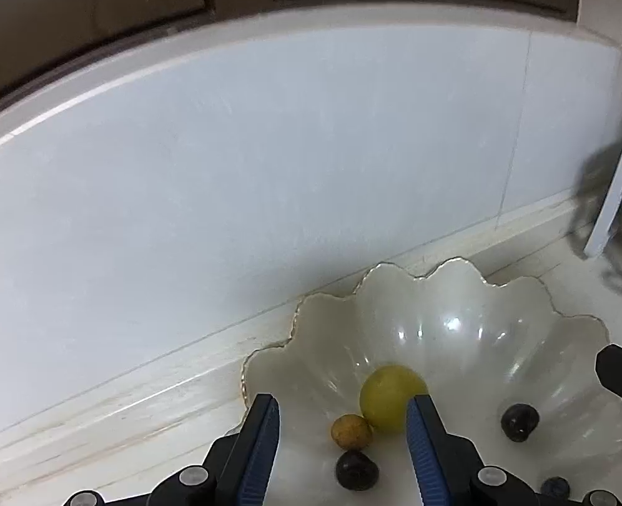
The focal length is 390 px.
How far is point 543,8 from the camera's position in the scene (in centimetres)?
29.3

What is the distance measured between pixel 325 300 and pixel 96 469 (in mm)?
244

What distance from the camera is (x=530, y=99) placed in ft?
0.885

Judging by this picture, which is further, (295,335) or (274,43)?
(295,335)

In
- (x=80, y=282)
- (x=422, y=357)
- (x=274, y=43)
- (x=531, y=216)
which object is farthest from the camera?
(x=531, y=216)

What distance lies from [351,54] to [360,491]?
0.272m

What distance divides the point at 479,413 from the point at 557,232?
0.269 metres

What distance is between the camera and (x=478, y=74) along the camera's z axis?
0.772 feet

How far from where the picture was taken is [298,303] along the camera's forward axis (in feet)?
0.951

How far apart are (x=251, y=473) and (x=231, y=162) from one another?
16.5 centimetres

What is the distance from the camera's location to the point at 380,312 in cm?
28.7

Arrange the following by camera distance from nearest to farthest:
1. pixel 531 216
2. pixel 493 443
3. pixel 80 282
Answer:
pixel 80 282, pixel 493 443, pixel 531 216

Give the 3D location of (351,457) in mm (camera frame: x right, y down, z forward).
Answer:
(25, 130, 220)

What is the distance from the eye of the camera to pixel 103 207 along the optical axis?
184 mm

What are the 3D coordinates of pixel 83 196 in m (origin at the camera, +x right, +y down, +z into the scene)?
(-0.118, -0.033, 0.175)

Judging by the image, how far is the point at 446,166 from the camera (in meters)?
0.276

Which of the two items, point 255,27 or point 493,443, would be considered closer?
point 255,27

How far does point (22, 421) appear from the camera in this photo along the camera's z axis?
0.223 m

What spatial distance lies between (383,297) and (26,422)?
0.310 meters

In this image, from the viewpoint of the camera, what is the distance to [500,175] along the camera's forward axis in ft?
1.020

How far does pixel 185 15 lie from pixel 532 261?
404 millimetres

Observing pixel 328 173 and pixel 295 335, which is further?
pixel 295 335

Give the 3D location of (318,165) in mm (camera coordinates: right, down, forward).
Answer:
(4, -53, 231)
